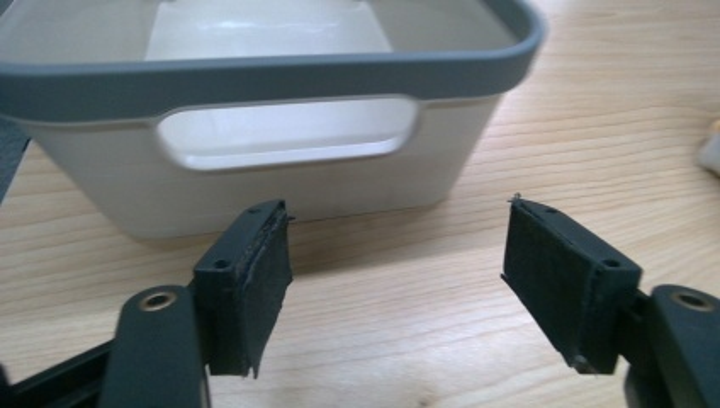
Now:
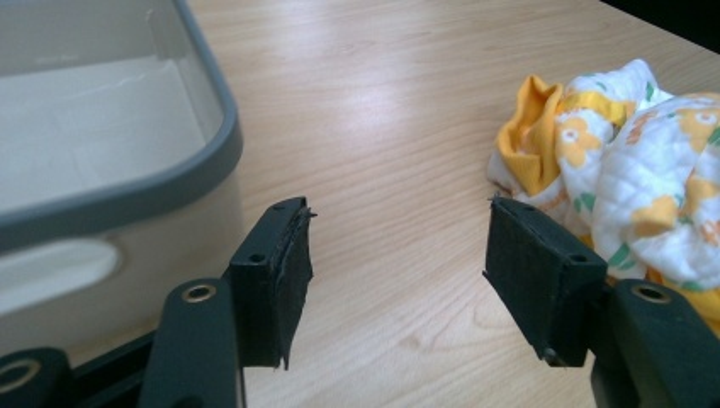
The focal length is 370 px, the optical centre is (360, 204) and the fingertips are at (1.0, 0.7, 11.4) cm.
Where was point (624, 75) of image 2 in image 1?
out of view
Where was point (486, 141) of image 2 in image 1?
[690, 128]
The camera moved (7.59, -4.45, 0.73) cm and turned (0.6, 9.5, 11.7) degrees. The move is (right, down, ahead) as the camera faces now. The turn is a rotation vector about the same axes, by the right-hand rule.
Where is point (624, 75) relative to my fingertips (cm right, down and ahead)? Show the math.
Same point in image 1: out of view, so can't triangulate
Estimated depth ≈ 25.2 cm
Right of the camera ≈ 18.2 cm
Down from the camera ≈ -8.9 cm
From the fingertips = (right, down, depth) - fingertips = (18.2, -8.9, 25.2) - (1.0, 0.7, 11.4) = (17.2, -9.6, 13.8) cm
Between the fingers? no
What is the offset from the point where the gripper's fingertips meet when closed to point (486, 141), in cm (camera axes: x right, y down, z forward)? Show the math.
Same point in image 1: (690, 128)
Lens distortion: small
With the camera's turn undone = (690, 128) rotated by (-0.6, -9.5, -11.7) degrees = (575, 89)
Shift in x = 575 - 486 = 89 px
Pixels from centre = 575 - 360 = 215 px
Depth = (focal length · move right - pixels from centre · move ahead) / shift = (370 · 7.59 - 215 · 0.73) / 89 = (2808.3 - 156.95) / 89 = 2651.35 / 89 = 29.8 cm
Right of the camera = (x - centre x) · depth / focal length = (486 - 360) · 29.8 / 370 = 10.1 cm
Down from the camera = (y - centre y) · depth / focal length = (141 - 204) · 29.8 / 370 = -5.1 cm
From the fingertips = (right, down, depth) - fingertips = (10.1, -5.1, 29.8) - (1.0, 0.7, 11.4) = (9.1, -5.8, 18.4) cm
Between the fingers? no
